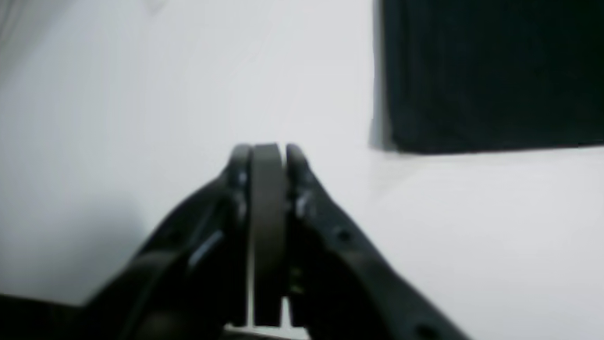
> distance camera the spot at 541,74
It's roughly 207 millimeters from the lens.
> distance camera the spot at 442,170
It's roughly 205 millimeters from the lens.
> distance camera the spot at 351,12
It's roughly 249 millimeters from the lens.
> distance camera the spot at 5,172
It's roughly 299 millimeters from the lens.
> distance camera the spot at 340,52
It's roughly 242 millimeters from the lens.
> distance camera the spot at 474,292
It's roughly 184 millimeters from the lens.
